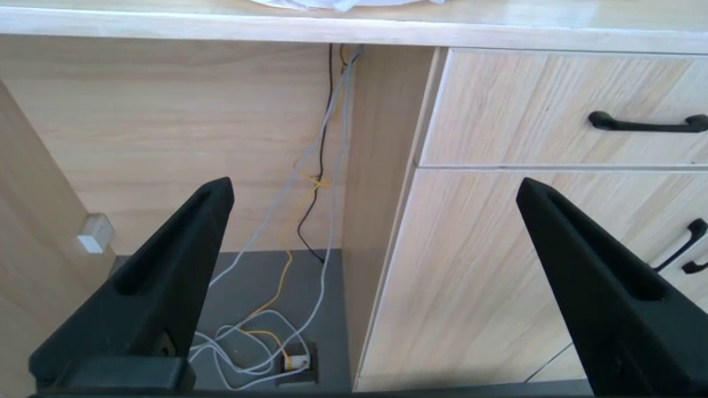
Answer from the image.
The spot at (195, 169) lies at roughly 95.2 cm from the camera.
Relative to the camera, the spot at (282, 323) sits at a depth of 106.1 cm.
The depth of the spot at (406, 25) is 29.8 cm.
The distance between the lens and the spot at (211, 153) is 91.8 cm.
Of the spot at (574, 232) and the spot at (282, 244), the lower depth value goes to the spot at (574, 232).
The z-distance from the camera to the spot at (213, 346) is 101.1 cm.
